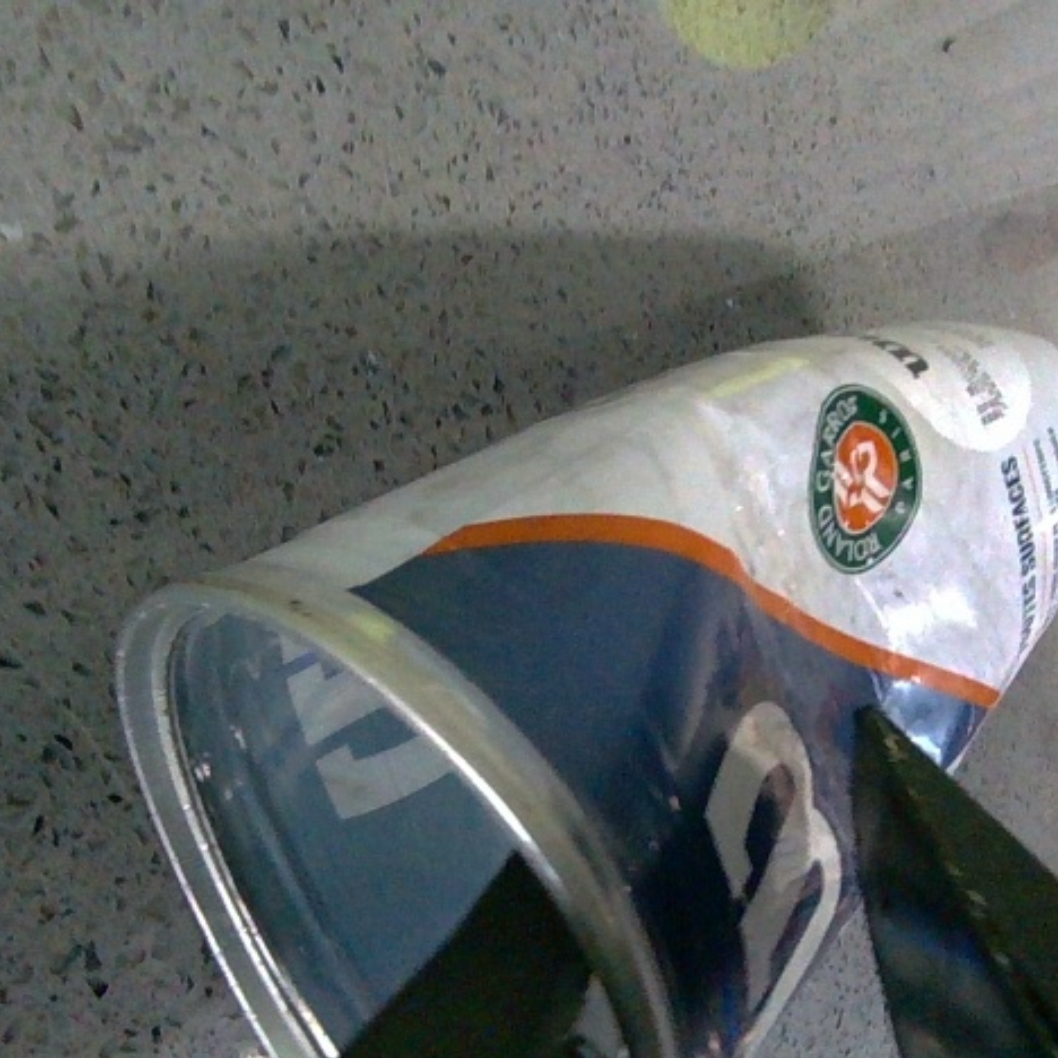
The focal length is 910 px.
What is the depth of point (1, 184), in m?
0.099
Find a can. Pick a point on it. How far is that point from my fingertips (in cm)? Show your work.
Where the fingertips would meet: pixel (736, 746), depth ≈ 10.2 cm
Can: pixel (575, 668), depth ≈ 7.6 cm
Forward = object depth − fingertip depth = 7.6 − 10.2 = -2.6 cm
Right of the fingertips ≈ -1.6 cm
Down from the fingertips ≈ -1.2 cm
Distance = √(forward² + right² + down²) = √((-2.6)² + (-1.6)² + (-1.2)²) = 3.3 cm
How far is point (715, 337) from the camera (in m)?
0.206
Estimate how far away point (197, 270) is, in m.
0.114
